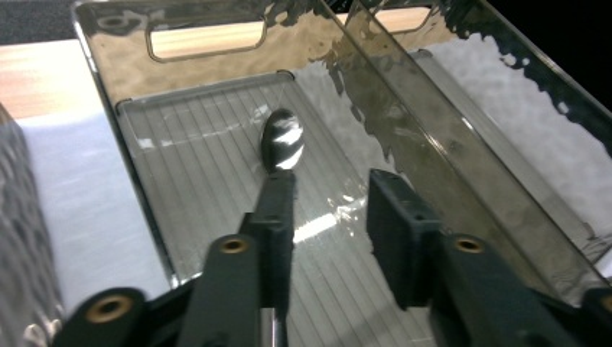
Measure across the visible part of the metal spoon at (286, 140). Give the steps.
Real span: about 3.0 cm
Edges: (261, 140), (303, 140)
Span in pixels = 303 - 261 = 42 px
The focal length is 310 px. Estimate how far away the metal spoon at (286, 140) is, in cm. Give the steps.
Depth = focal length * real span / span in pixels = 310 * 3.0 / 42 = 22.1 cm
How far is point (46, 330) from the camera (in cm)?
12.8
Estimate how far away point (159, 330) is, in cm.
6.1
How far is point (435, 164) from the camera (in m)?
0.18
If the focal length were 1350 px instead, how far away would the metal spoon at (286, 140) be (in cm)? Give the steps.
Depth = focal length * real span / span in pixels = 1350 * 3.0 / 42 = 96.4 cm
